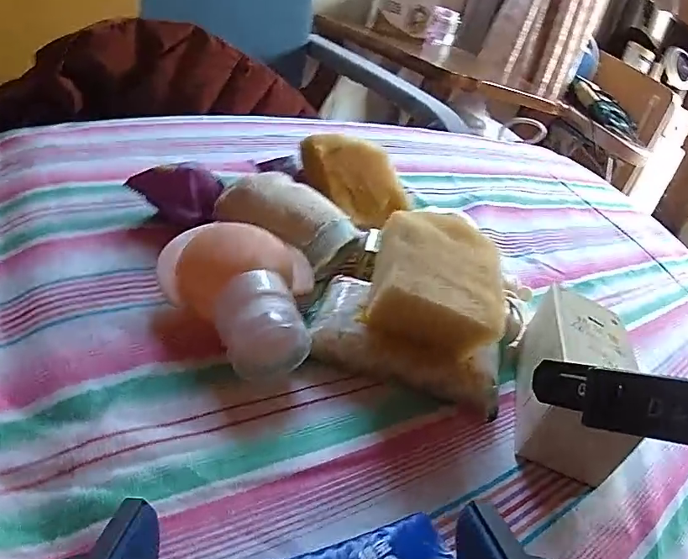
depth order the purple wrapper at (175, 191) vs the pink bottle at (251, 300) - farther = purple wrapper
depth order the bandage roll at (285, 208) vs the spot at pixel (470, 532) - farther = bandage roll at (285, 208)
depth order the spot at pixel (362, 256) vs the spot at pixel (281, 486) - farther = spot at pixel (362, 256)
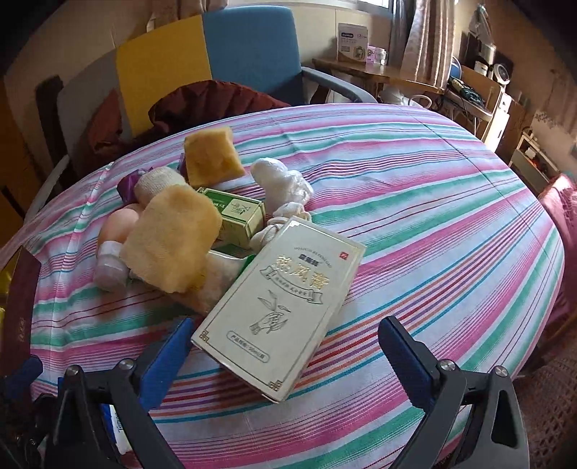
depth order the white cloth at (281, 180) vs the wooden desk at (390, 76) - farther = wooden desk
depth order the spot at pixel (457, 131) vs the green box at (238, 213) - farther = spot at pixel (457, 131)
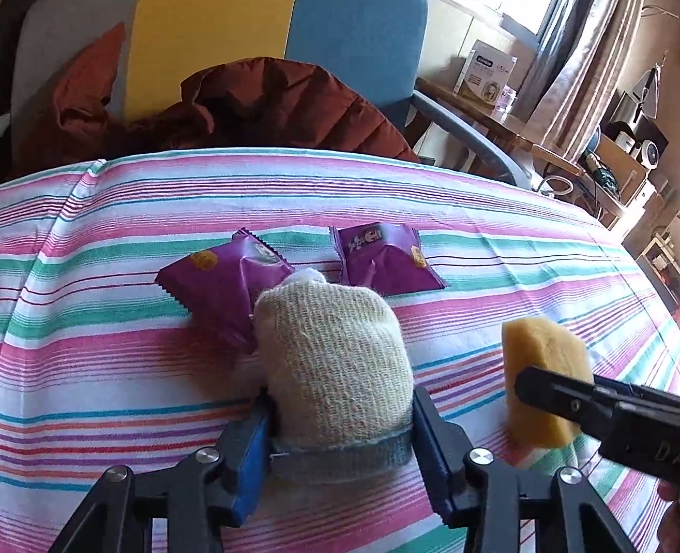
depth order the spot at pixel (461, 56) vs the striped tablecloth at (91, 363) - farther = spot at pixel (461, 56)
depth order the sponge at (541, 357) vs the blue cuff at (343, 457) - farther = sponge
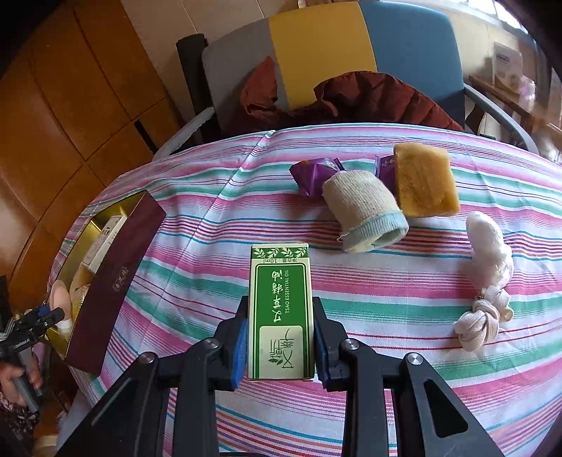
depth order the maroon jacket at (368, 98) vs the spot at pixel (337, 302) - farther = maroon jacket at (368, 98)
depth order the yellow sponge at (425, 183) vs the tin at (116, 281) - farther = tin
